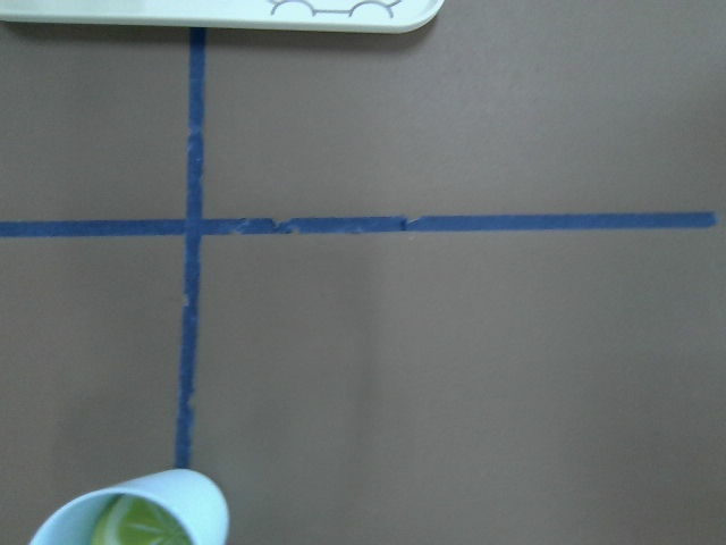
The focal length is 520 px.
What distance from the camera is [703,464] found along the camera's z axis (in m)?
0.307

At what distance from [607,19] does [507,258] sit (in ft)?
0.576

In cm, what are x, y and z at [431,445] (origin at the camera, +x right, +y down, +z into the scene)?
(3.9, 10.1, 30.4)

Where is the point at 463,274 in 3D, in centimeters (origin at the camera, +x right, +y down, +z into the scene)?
(6.0, 0.2, 31.8)

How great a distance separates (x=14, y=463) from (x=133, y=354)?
0.293 ft

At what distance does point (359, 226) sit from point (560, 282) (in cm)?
12.7

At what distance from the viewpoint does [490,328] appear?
12.36 inches

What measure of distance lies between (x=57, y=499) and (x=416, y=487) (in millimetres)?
204

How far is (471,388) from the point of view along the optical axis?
30.9 centimetres

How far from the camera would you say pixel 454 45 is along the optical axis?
33.8 centimetres

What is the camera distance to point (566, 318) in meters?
0.316

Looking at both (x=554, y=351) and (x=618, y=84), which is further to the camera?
(x=618, y=84)

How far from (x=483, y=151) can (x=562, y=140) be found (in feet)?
0.166

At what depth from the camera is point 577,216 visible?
1.064 feet

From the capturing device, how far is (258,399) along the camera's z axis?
30.5cm

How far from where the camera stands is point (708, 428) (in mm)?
309

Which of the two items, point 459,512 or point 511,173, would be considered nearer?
point 459,512

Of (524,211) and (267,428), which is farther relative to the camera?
(524,211)

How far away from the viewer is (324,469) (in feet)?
0.988

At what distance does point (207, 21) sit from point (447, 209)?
193mm

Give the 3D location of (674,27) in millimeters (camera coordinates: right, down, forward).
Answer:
(205, -161, 345)
